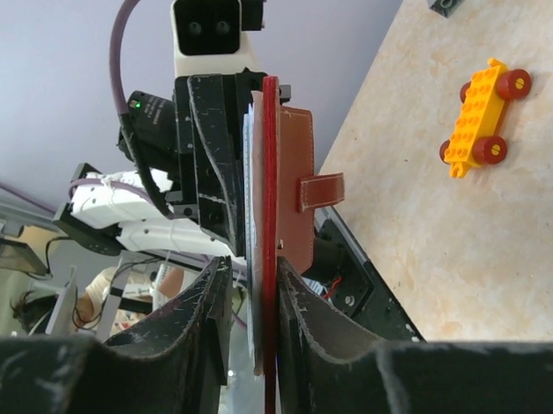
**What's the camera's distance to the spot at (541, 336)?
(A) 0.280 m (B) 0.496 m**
A

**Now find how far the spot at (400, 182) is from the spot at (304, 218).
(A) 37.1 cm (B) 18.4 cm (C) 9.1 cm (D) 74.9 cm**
A

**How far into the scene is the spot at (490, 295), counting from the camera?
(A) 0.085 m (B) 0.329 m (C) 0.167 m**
B

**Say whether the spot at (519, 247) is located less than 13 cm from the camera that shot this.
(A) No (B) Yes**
A

